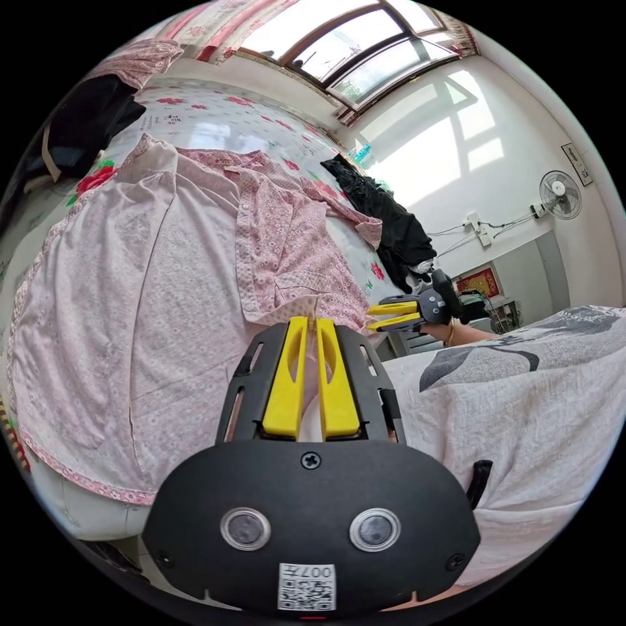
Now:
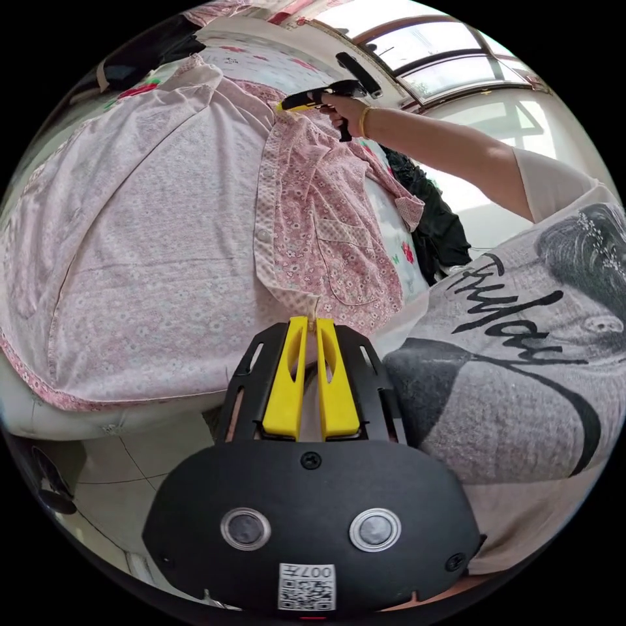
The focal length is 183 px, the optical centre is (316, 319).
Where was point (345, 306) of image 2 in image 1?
hidden
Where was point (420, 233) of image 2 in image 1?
[383, 247]
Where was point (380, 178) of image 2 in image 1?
[338, 212]
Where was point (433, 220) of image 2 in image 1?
[392, 226]
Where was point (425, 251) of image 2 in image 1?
[391, 263]
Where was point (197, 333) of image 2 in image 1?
hidden
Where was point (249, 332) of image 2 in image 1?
hidden
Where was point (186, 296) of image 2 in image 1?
hidden
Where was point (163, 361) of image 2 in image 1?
hidden
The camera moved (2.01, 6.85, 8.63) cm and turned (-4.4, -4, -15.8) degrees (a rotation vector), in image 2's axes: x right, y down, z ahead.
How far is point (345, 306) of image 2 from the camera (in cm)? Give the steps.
In image 1: hidden, so can't triangulate
Depth by eye ~ 29.1 cm
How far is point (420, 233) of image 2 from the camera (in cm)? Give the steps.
In image 1: (383, 247)
Lens distortion: too large to triangulate
Depth by eye ~ 61.9 cm
